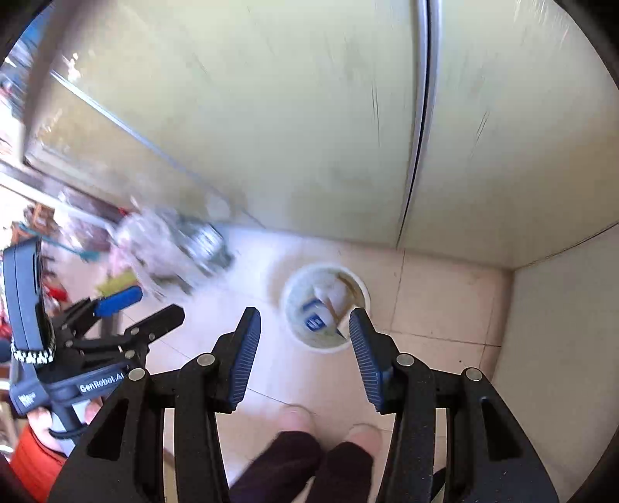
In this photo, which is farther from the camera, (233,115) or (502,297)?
(502,297)

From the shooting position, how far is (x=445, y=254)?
42.4 cm

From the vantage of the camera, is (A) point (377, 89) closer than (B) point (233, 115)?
Yes

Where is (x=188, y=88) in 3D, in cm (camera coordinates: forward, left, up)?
(13.5, 8.9, 13.1)

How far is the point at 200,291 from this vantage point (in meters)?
0.73

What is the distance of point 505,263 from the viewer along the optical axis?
1.136 feet

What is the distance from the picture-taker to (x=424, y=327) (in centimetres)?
48.6

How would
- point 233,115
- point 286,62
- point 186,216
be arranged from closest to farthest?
point 286,62, point 233,115, point 186,216

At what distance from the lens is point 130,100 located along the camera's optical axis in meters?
0.14

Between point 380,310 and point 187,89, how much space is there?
0.55 metres

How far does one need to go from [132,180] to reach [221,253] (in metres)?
0.37

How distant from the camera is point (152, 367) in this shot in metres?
0.75

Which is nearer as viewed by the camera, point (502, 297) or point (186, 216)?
point (502, 297)

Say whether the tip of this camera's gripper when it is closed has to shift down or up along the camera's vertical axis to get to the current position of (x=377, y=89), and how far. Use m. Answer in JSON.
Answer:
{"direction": "up", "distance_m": 0.139}

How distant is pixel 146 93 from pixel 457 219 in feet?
1.21

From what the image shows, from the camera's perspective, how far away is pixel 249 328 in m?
0.10

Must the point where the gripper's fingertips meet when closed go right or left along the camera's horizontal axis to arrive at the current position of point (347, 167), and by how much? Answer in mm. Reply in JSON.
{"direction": "right", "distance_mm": 43}

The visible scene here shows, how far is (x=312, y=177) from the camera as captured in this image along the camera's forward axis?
10.45 inches

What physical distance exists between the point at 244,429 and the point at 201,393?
75.5 centimetres

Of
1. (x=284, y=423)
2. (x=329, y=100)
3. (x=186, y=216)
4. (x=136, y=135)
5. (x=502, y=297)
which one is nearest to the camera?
(x=329, y=100)

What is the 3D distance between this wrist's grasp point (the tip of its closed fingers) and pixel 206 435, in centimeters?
9.0

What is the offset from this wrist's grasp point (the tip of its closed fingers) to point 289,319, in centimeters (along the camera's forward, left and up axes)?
(35.1, 3.0, -9.7)

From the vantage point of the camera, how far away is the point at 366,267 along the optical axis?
56.2 cm

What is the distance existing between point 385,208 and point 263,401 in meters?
0.62

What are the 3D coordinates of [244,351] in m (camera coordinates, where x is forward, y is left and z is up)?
(0.087, 0.023, -0.038)

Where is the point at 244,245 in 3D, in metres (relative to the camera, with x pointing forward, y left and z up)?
(0.712, 0.180, 0.030)

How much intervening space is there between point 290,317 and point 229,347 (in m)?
0.41
